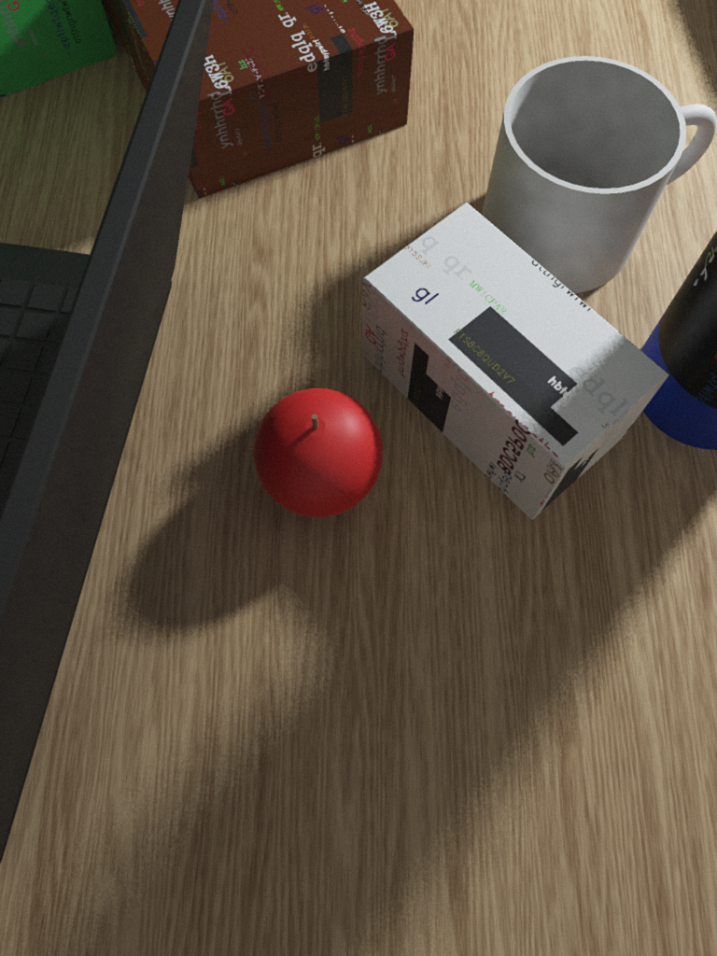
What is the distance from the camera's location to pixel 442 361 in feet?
1.18

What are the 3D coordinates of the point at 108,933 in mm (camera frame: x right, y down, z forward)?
(-104, 189, 327)

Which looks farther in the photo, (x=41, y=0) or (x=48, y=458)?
(x=41, y=0)

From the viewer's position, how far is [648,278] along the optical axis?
451 millimetres

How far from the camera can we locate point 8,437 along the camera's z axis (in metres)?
0.40

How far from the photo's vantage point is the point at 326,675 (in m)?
0.37

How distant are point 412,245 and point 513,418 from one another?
101mm

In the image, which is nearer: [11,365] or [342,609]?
[342,609]

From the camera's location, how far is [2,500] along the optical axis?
0.39 m

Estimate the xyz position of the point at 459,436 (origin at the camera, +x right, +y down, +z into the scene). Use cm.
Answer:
(5.1, -2.1, 39.8)

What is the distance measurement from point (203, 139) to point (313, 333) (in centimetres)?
12.2

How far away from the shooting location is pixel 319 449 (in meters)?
0.35

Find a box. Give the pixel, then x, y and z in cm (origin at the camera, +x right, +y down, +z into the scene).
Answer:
[503,358], at (6.5, -5.4, 35.1)

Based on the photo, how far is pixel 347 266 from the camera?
17.84 inches

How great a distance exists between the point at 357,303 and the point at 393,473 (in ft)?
0.34

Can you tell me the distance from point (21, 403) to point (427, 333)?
0.697 feet

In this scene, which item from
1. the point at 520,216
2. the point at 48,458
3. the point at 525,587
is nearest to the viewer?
the point at 48,458

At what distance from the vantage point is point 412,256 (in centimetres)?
37.2
